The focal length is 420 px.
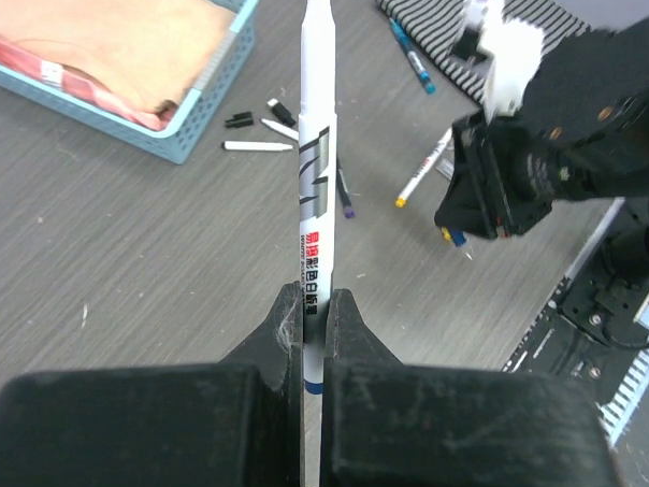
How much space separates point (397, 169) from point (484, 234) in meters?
0.170

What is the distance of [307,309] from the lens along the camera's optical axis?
13.1 cm

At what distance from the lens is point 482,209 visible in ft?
1.101

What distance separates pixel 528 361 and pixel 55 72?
0.578 metres

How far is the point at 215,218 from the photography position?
47.0 centimetres

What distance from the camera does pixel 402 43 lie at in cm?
54.3

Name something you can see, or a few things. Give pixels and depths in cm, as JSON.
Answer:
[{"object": "white pen", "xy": [317, 189], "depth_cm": 11.3}]

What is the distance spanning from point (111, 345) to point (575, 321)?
491 mm

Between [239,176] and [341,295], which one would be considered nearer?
[341,295]

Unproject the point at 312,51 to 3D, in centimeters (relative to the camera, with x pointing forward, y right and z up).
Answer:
(9.9, -0.3, 4.5)

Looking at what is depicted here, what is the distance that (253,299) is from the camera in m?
0.448

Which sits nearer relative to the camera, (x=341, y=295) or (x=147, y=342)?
(x=341, y=295)

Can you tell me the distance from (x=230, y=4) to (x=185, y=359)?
40.6 cm

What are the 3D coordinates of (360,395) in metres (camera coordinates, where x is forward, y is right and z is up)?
(0.039, 0.003, -0.014)

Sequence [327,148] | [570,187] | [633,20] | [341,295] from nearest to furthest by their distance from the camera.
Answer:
[327,148] → [341,295] → [570,187] → [633,20]

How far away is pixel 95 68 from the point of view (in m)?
0.427

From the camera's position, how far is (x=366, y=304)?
453mm

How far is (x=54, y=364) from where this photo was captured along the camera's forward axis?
1.375 feet
